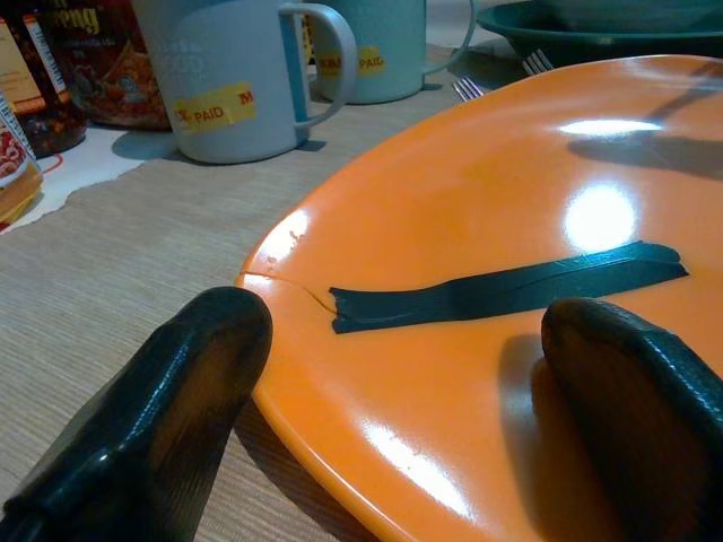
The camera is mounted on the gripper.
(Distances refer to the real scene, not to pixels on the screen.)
Tell me the distance between point column 255, row 154 and point column 597, row 224.
Approximately 16.9 cm.
Tell me the distance between point column 358, row 515 and point column 539, row 312.
Approximately 6.9 cm.
Tell me the distance between point column 110, row 209 and point column 315, row 383.
Approximately 16.1 cm.
Checking: how far is point column 539, row 312 from my camera right now?
Point column 539, row 312 sits about 11.8 cm away.
I want the one farther from the camera, point column 358, row 515 or point column 597, row 224.
Point column 597, row 224 is further away.
Estimate depth: point column 255, row 154.
That's 24.0 cm.
Which one's further back, point column 315, row 383 or point column 172, row 430?
I'd go with point column 315, row 383.
